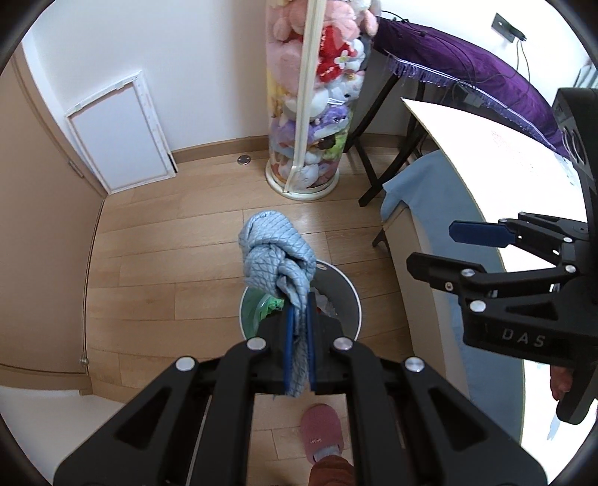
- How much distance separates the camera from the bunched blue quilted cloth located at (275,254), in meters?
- 0.116 meters
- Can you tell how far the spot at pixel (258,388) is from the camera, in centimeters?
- 6.3 centimeters
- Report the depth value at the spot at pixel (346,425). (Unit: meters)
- 0.511 meters
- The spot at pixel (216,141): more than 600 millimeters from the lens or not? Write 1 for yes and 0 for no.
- 1
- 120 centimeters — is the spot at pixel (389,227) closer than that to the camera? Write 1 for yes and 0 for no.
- 1
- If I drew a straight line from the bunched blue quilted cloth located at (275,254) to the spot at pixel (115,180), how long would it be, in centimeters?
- 107.3 centimeters
